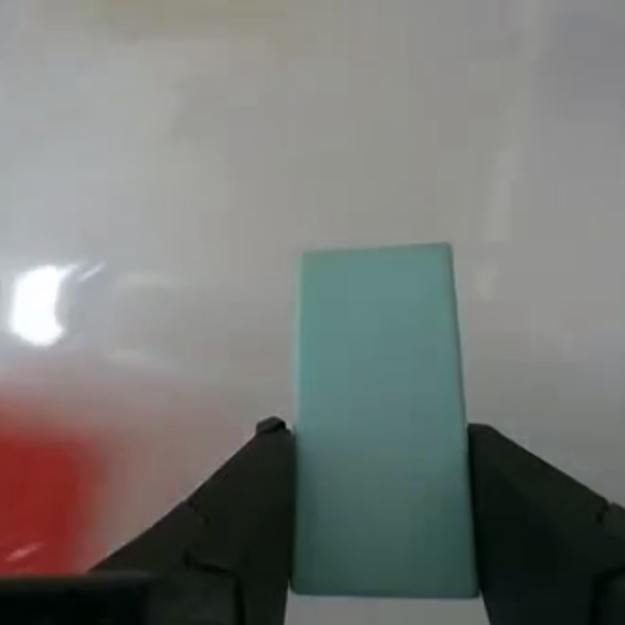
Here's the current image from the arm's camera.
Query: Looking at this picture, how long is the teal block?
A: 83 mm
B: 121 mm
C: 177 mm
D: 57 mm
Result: D
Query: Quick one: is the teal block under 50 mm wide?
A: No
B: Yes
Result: B
